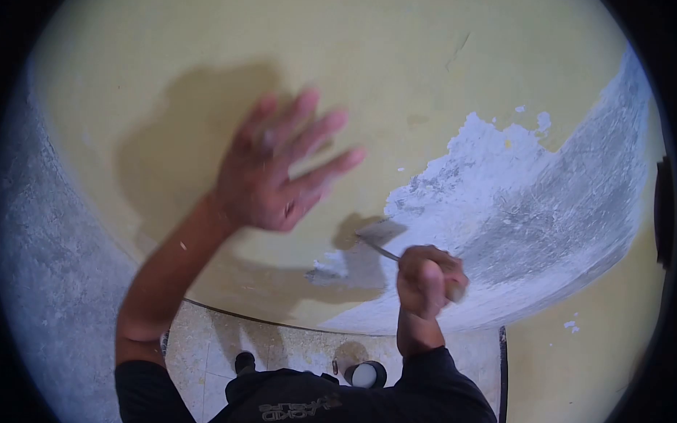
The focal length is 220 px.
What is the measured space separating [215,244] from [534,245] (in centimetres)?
58.6

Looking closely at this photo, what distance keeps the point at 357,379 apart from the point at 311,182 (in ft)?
4.32

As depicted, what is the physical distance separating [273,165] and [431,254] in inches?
6.89

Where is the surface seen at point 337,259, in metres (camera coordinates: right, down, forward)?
(-0.001, 0.091, 0.414)

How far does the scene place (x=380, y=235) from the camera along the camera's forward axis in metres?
0.34

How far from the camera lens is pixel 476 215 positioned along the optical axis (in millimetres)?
283

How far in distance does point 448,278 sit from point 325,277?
0.33 metres

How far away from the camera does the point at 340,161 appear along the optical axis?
0.560ft

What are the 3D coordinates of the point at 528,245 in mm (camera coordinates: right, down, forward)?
(413, 73, 347)

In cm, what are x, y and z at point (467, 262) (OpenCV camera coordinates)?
(27.3, 10.8, 40.4)

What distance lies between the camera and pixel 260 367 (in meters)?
1.08

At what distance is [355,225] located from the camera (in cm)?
31.8

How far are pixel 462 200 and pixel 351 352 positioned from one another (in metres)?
1.43

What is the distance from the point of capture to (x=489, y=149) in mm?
192

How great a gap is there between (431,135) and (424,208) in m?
0.11

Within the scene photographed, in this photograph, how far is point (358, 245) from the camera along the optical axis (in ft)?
1.18

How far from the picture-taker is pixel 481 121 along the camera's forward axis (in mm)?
169

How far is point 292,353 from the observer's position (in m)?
1.19
